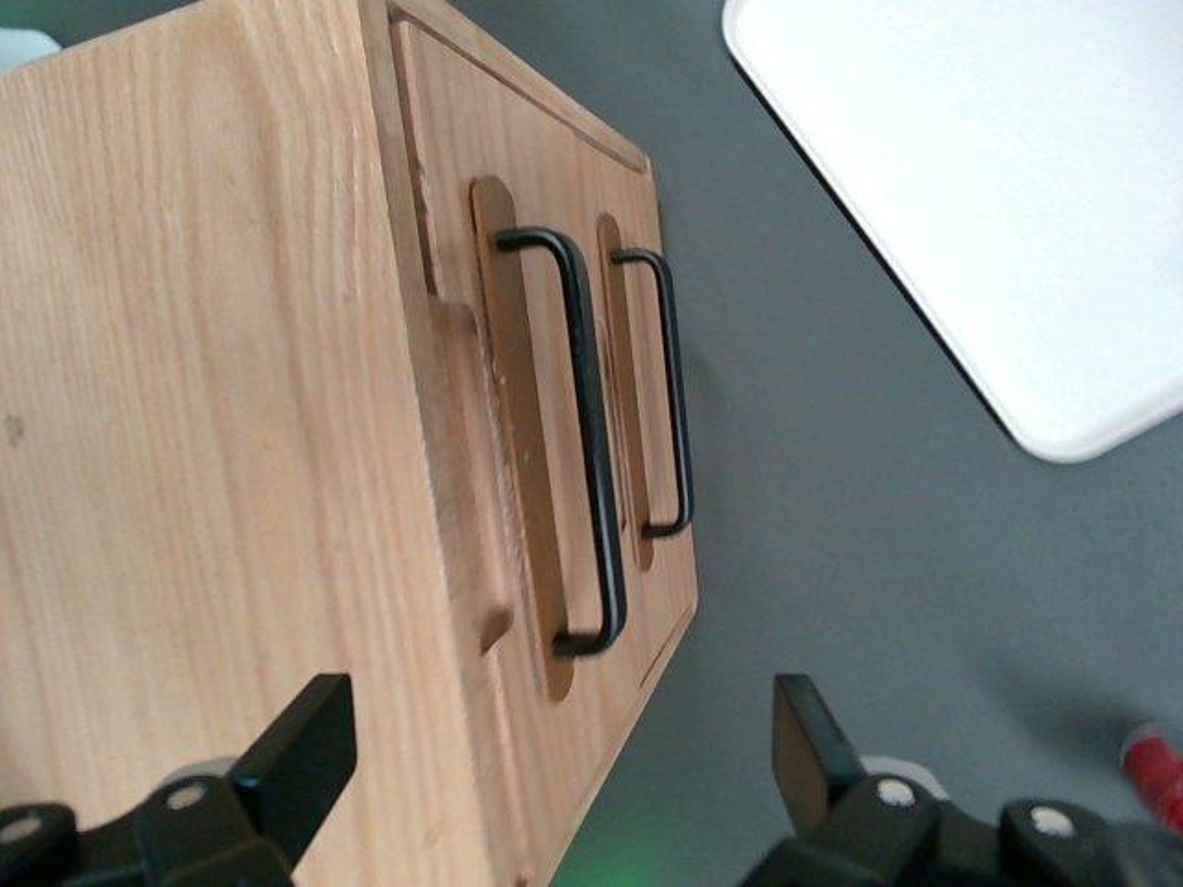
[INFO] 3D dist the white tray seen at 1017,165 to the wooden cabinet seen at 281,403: 451 millimetres
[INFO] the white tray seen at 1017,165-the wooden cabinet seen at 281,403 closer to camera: the wooden cabinet
